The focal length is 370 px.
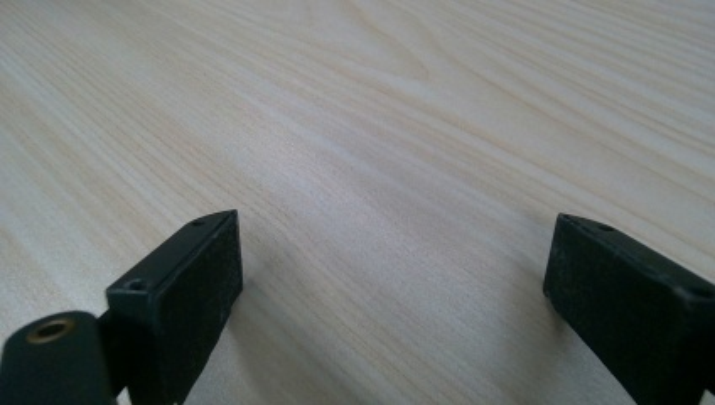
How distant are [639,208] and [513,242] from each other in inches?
1.72

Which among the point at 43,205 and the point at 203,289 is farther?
the point at 43,205

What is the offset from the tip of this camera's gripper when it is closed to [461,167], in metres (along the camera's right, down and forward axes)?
(0.025, -0.018, 0.008)

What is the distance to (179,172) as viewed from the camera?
11.8cm

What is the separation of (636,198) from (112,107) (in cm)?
18.1

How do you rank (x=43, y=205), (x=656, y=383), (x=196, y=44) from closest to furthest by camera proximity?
(x=656, y=383) < (x=43, y=205) < (x=196, y=44)

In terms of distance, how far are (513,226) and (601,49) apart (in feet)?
0.31

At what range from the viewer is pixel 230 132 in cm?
12.7

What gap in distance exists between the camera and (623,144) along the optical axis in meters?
0.12

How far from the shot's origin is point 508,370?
0.09 meters

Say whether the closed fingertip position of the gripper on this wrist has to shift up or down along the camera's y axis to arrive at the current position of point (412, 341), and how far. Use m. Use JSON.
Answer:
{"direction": "down", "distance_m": 0.030}

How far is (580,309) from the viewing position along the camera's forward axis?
0.250 ft

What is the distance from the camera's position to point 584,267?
0.245ft

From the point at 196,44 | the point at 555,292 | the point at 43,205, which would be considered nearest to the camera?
the point at 555,292

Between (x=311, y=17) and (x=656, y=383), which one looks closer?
(x=656, y=383)

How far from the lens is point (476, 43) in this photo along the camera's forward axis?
14.8 centimetres

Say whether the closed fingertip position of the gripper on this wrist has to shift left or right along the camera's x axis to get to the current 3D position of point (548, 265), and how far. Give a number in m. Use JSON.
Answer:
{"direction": "right", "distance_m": 0.039}

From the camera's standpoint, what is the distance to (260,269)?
10.3 centimetres

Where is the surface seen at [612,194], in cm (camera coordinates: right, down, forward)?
(8.1, -0.2, 11.6)

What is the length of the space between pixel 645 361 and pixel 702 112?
0.391 ft

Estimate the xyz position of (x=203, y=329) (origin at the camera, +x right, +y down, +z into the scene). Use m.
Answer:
(-0.030, 0.025, 0.070)

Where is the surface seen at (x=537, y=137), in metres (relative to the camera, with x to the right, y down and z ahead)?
(0.062, -0.022, 0.126)

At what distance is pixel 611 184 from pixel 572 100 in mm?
36

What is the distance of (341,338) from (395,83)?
3.64 inches

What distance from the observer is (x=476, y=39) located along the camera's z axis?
5.88 inches

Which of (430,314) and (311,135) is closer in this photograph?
(430,314)

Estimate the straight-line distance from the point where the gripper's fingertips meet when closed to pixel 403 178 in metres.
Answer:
0.02
